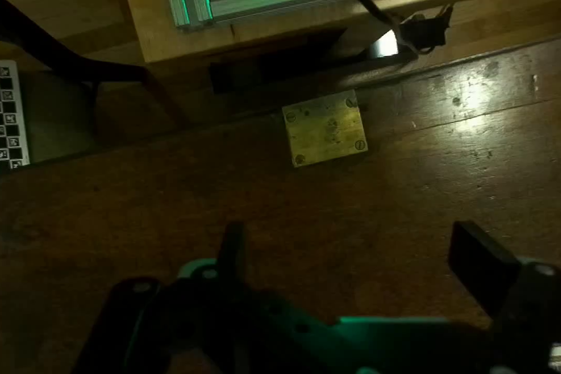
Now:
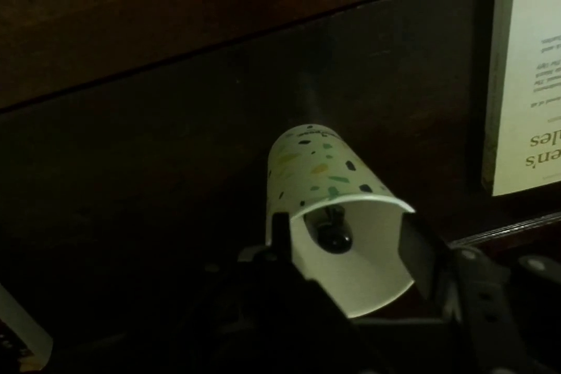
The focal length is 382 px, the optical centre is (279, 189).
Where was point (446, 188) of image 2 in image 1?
out of view
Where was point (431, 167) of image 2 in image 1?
out of view
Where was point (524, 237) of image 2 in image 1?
out of view
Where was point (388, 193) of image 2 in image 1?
out of view
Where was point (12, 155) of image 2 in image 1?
out of view
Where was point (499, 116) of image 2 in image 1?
out of view
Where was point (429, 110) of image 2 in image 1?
out of view
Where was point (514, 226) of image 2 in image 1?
out of view
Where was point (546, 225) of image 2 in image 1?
out of view
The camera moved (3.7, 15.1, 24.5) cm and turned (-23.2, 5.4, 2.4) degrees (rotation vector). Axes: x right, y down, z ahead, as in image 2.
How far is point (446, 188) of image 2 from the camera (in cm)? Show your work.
Same point in image 1: out of view, so can't triangulate
Estimated depth ≈ 31.5 cm
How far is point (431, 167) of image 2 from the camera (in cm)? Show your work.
Same point in image 1: out of view, so can't triangulate
Estimated depth ≈ 30.1 cm
